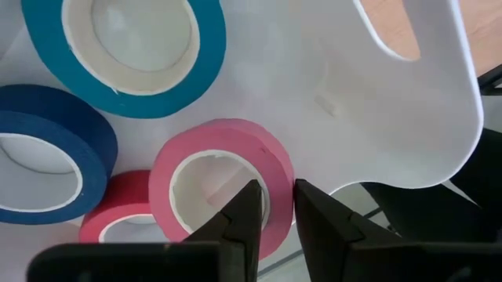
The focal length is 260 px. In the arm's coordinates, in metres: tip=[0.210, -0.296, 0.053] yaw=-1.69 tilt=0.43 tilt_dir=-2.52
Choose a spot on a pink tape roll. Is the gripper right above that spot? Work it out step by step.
Pink tape roll: pixel (223, 184)
Where the gripper would land: (276, 187)
Offset right in the picture ~ -0.019 m
Offset up in the picture ~ -0.016 m
Picture right, in the arm's axes = (cos(yaw), sin(yaw)) = (cos(-1.69), sin(-1.69)) = (-0.119, -0.993)
Picture up, in the arm's axes = (-sin(yaw), cos(yaw)) = (0.993, -0.119)
Move = offset right * picture right + offset up * picture up = -0.019 * (-0.119, -0.993) + (-0.016) * (0.993, -0.119) = (-0.014, 0.021) m
Target = tip + move = (0.210, -0.296) + (-0.014, 0.021) = (0.196, -0.275) m
Distance to move = sqrt((-0.014)**2 + 0.021**2) = 0.025 m
Lined up (within 0.02 m)? 0.025 >= 0.02, so no
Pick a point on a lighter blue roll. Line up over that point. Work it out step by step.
Lighter blue roll: pixel (125, 54)
Where the gripper would land: (276, 187)
Offset right in the picture ~ -0.052 m
Offset up in the picture ~ 0.045 m
Picture right, in the arm's axes = (cos(yaw), sin(yaw)) = (cos(-1.69), sin(-1.69)) = (-0.119, -0.993)
Picture up, in the arm's axes = (-sin(yaw), cos(yaw)) = (0.993, -0.119)
Move = offset right * picture right + offset up * picture up = -0.052 * (-0.119, -0.993) + 0.045 * (0.993, -0.119) = (0.051, 0.046) m
Target = tip + move = (0.210, -0.296) + (0.051, 0.046) = (0.261, -0.250) m
Distance to move = sqrt(0.051**2 + 0.046**2) = 0.069 m
Lined up before moving (within 0.02 m)? 0.069 >= 0.02, so no
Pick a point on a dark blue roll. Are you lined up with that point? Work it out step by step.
Dark blue roll: pixel (47, 164)
Where the gripper would land: (276, 187)
Offset right in the picture ~ -0.101 m
Offset up in the picture ~ -0.001 m
Picture right, in the arm's axes = (cos(yaw), sin(yaw)) = (cos(-1.69), sin(-1.69)) = (-0.119, -0.993)
Picture up, in the arm's axes = (-sin(yaw), cos(yaw)) = (0.993, -0.119)
Move = offset right * picture right + offset up * picture up = -0.101 * (-0.119, -0.993) + (-0.001) * (0.993, -0.119) = (0.011, 0.100) m
Target = tip + move = (0.210, -0.296) + (0.011, 0.100) = (0.221, -0.196) m
Distance to move = sqrt(0.011**2 + 0.100**2) = 0.101 m
Lined up (within 0.02 m)? 0.101 >= 0.02, so no
